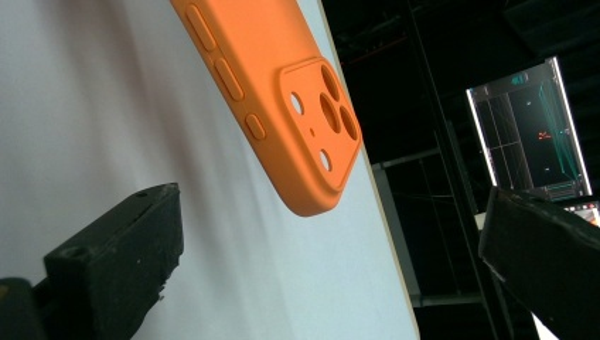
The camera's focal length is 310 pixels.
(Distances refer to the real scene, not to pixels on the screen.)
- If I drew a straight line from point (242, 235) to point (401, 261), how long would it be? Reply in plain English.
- Point (401, 261) lies at a distance from point (242, 235) of about 166.0 centimetres.
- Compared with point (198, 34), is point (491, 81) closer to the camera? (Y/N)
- N
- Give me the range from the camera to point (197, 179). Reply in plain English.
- Relative to the camera, point (197, 179) sits at a depth of 16.3 centimetres.
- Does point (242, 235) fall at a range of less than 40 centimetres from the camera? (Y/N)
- Y
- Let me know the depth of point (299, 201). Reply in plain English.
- The estimated depth of point (299, 201) from the camera is 9.8 centimetres.
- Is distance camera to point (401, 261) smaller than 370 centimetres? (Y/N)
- Y
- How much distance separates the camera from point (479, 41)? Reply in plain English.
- Measured from the camera, point (479, 41) is 127.6 centimetres away.
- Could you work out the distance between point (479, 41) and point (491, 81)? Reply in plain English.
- Straight-line distance, point (479, 41) to point (491, 81): 22.3 centimetres.
